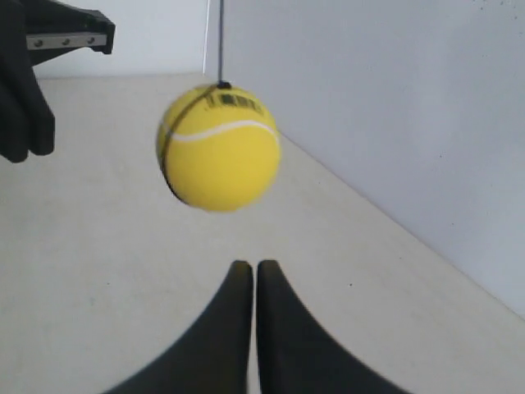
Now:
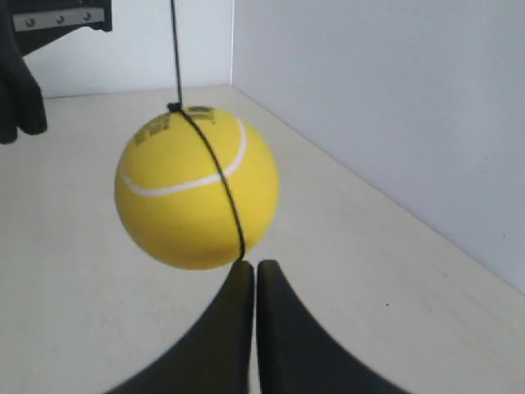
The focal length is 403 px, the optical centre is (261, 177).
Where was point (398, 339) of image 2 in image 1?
[359, 314]
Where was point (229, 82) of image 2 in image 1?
[202, 71]
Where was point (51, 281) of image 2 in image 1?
[38, 264]
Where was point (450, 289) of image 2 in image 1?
[405, 271]
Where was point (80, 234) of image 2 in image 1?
[63, 220]
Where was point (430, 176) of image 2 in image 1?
[390, 170]
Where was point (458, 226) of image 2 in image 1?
[413, 216]
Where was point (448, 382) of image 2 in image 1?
[401, 350]
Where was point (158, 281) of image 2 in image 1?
[142, 264]
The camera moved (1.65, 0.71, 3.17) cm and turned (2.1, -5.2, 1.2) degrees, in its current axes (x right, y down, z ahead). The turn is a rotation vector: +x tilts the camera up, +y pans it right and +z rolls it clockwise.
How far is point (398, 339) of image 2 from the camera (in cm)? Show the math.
In image 1: (359, 314)
Lens distortion: small
Without the rotation = (359, 314) rotated by (-2.1, 5.2, -1.2) degrees = (404, 332)
Shift in y = 332 - 339 = -7 px, too small to triangulate
Depth by eye ≈ 34.0 cm
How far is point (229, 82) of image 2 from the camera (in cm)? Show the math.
In image 1: (202, 71)
Lens distortion: small
Without the rotation = (202, 71) rotated by (-2.1, 5.2, -1.2) degrees = (237, 88)
Shift in x = 237 - 229 = 8 px, too small to triangulate
Depth by eye ≈ 92.8 cm
